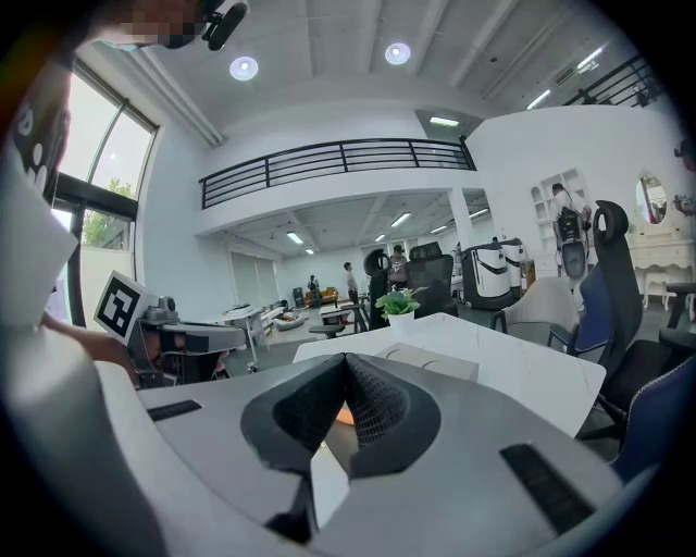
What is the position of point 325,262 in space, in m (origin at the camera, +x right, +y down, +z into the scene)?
(-0.951, -0.491, 6.519)

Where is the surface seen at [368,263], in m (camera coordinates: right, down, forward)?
(0.123, -0.074, 1.073)

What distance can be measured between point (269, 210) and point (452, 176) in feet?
12.015

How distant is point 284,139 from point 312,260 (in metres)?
4.343

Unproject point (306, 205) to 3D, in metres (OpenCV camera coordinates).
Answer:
(-0.749, -1.212, 2.669)

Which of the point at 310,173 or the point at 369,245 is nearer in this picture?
the point at 310,173

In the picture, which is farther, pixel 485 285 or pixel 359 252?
pixel 359 252

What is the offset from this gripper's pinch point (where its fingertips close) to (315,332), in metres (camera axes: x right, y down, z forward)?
(-0.209, 0.318, 0.908)

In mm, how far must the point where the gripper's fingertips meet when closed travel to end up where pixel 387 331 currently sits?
645

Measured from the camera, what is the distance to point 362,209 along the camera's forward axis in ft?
12.788

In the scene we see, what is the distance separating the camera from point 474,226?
4.711 meters

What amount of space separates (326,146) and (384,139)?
121.2 cm

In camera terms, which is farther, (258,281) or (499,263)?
(258,281)

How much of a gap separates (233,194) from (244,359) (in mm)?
3128

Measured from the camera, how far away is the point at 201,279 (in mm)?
2617

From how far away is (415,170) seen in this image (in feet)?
8.975

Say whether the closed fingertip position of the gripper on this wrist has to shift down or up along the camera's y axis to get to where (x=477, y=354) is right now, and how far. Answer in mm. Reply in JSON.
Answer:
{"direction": "down", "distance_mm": 173}

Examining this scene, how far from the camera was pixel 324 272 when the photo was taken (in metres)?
6.561

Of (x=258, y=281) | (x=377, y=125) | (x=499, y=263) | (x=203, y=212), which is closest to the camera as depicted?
(x=499, y=263)

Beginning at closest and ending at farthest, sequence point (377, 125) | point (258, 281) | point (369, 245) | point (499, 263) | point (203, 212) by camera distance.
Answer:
point (499, 263) < point (203, 212) < point (377, 125) < point (258, 281) < point (369, 245)

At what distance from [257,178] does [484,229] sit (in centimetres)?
638.3

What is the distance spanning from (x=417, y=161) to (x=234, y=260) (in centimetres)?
507.6

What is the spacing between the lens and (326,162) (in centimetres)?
280.1

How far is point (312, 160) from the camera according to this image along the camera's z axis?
2.781m

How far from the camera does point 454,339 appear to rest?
1.603 ft

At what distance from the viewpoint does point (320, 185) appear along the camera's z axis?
2.614m

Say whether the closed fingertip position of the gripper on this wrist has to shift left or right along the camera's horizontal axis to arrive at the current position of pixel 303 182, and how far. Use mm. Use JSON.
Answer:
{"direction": "left", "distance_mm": 786}
